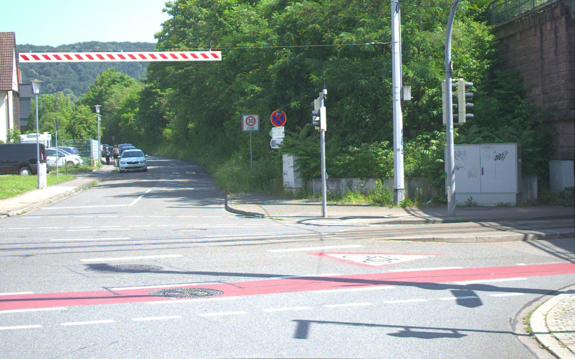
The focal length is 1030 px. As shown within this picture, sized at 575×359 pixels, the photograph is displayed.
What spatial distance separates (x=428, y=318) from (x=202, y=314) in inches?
90.4

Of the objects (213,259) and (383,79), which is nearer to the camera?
(213,259)

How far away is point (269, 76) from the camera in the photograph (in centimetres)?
3679

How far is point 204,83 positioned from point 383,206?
27.2 meters

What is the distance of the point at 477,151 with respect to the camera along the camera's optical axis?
2908cm

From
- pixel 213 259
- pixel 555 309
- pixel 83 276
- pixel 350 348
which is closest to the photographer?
pixel 350 348

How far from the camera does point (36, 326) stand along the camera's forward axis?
31.4ft

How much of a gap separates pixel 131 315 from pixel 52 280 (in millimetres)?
3148

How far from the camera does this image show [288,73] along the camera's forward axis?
117ft

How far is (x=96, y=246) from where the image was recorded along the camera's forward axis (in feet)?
57.7

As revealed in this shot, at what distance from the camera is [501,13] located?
119 ft

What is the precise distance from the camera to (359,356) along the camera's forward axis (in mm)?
8244

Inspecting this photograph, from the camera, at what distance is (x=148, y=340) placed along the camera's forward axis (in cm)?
888

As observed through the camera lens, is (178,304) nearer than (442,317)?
No

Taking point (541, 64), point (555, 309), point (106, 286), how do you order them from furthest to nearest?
1. point (541, 64)
2. point (106, 286)
3. point (555, 309)

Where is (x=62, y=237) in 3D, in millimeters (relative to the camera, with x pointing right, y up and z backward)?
(-4511, -1235, -20745)

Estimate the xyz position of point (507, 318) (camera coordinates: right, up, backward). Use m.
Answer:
(2.22, -1.42, -10.25)

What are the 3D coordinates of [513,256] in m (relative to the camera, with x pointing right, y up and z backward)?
(3.52, -1.24, -15.86)

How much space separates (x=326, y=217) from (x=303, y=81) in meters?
9.22

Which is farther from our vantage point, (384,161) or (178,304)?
(384,161)

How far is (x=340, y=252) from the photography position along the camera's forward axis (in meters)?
16.0

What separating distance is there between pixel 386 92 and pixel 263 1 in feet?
44.6

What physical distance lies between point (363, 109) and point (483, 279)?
19915 millimetres
